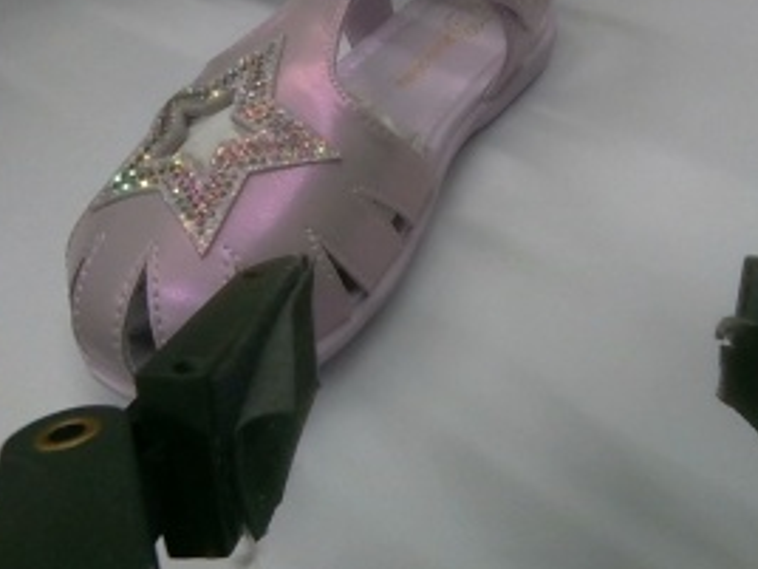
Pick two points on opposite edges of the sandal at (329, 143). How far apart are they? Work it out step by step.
Real size ≈ 5.8 cm
Opposite edges: (216, 58), (425, 214)
Apparent size = √((425 − 216)² + (214 − 58)²) = 261 px
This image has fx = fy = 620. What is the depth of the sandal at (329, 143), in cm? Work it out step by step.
Depth = focal length × real size ÷ apparent size = 620 × 5.8 ÷ 261 = 13.8 cm
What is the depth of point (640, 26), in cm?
22.9
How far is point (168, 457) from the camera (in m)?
0.065
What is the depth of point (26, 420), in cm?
14.0
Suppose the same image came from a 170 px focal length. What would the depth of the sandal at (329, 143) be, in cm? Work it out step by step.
Depth = focal length × real size ÷ apparent size = 170 × 5.8 ÷ 261 = 3.8 cm
